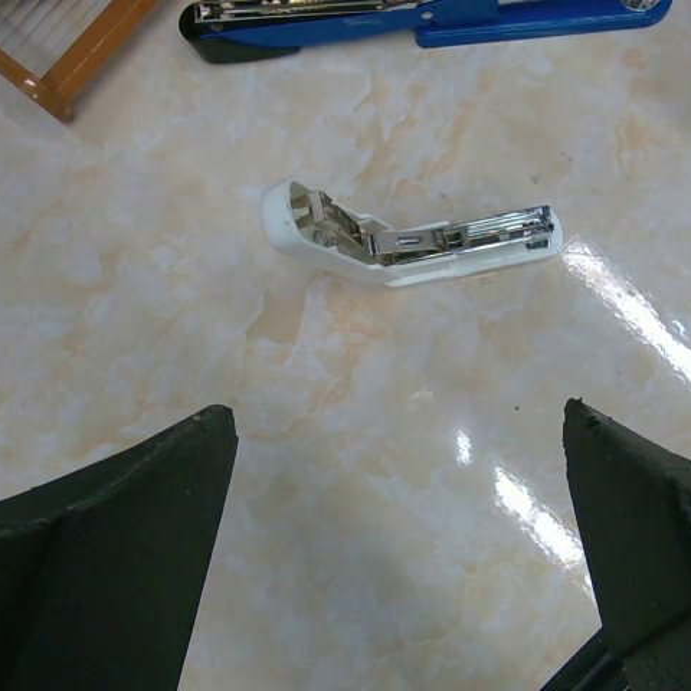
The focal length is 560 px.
The left/right gap between the gripper fingers and the blue stapler near 235,29 measures 9 cm to the left.
The distance between the camera and the blue stapler near 235,29 comes out to 32 cm.
